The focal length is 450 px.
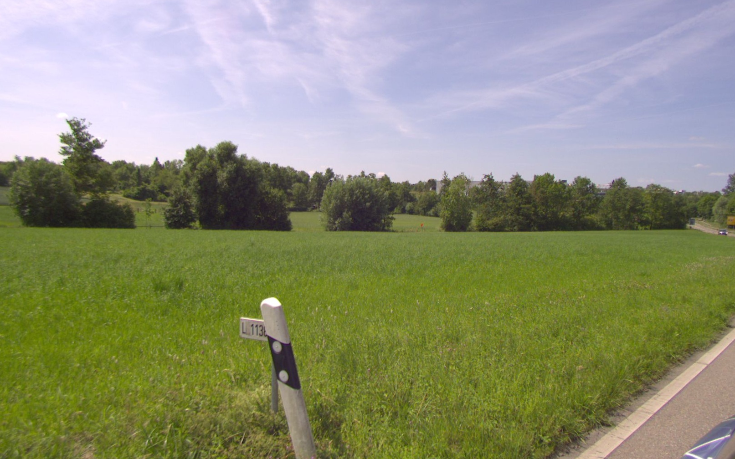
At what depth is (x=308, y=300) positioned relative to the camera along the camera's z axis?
25.1 feet

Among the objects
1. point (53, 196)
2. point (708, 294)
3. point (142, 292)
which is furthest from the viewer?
point (53, 196)

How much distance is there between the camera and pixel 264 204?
73.2 metres

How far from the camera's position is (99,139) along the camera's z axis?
189 feet

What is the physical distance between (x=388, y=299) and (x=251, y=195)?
63419 mm

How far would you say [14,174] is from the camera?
5282 cm

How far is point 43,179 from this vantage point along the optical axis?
52.7m

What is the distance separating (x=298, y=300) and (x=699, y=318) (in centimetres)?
628

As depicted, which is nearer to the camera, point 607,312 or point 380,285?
point 607,312

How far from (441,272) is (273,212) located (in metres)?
66.2

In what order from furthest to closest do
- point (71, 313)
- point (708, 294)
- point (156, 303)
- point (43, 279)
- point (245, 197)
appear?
point (245, 197), point (708, 294), point (43, 279), point (156, 303), point (71, 313)

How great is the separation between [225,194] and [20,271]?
60368 mm

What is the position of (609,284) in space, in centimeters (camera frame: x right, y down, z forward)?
(590, 129, 1149)

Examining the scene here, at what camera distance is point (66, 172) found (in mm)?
53795

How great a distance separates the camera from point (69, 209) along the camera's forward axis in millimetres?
53785

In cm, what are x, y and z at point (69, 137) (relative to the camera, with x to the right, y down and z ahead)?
(-3892, -1156, 5662)

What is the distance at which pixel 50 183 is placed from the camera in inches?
2101

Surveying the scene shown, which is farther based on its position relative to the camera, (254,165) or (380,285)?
(254,165)

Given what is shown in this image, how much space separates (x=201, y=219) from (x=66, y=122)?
21374 mm

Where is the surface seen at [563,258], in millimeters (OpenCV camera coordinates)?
(7734, 1122, 18499)

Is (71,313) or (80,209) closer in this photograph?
(71,313)

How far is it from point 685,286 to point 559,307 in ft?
17.8

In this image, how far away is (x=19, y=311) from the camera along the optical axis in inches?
219
